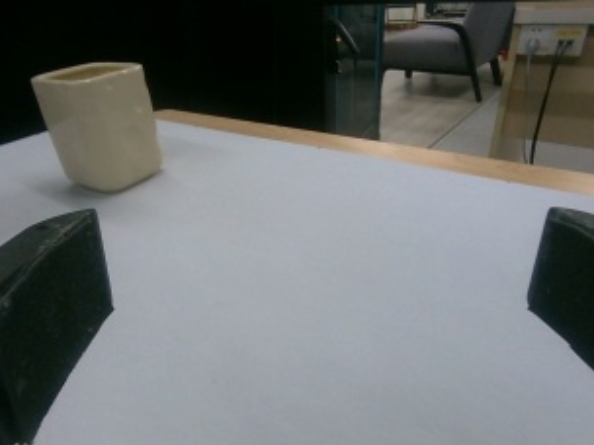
the cup depth (from camera) = 36.6 cm
width of the cup in scene = 9.6 cm
